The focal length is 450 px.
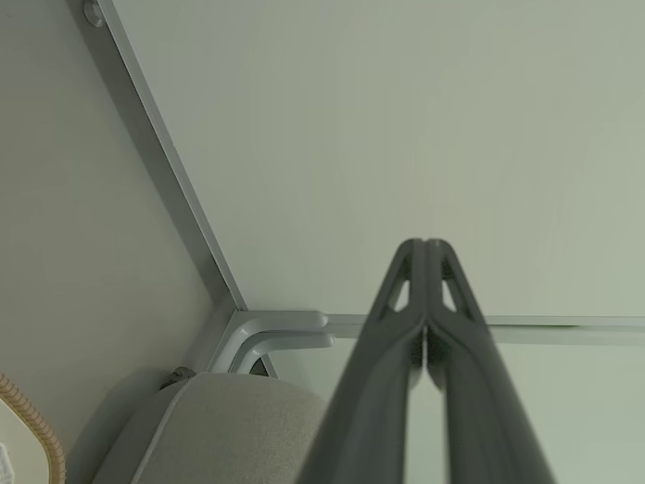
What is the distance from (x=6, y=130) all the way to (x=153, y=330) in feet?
1.23

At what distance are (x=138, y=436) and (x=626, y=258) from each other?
82.9cm

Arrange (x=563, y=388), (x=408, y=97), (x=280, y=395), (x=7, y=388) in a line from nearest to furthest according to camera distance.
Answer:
1. (x=7, y=388)
2. (x=408, y=97)
3. (x=280, y=395)
4. (x=563, y=388)

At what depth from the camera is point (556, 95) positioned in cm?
56.0

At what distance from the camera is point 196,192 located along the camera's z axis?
2.584ft

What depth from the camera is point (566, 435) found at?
3.156 feet

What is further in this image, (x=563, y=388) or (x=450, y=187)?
(x=563, y=388)

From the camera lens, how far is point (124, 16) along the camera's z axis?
2.120ft

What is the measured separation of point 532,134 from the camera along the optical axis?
1.964ft

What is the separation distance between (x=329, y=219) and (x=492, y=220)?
10.54 inches

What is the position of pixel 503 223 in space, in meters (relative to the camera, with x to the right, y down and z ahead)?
(0.292, -0.031, 0.690)

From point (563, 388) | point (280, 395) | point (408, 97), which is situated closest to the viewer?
point (408, 97)

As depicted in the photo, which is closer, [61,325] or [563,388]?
[61,325]

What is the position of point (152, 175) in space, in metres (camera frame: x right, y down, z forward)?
(-0.291, -0.115, 0.857)

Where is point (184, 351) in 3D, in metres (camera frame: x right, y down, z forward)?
(-0.256, 0.210, 0.908)

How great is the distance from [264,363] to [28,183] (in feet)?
1.83

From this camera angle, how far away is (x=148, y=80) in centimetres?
69.1

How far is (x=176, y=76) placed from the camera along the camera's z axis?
2.227ft

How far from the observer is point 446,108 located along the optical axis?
611mm

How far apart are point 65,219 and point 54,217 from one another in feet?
0.05

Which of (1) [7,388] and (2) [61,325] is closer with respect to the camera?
(1) [7,388]

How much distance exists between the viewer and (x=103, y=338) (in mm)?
725

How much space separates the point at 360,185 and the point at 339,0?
25.8cm
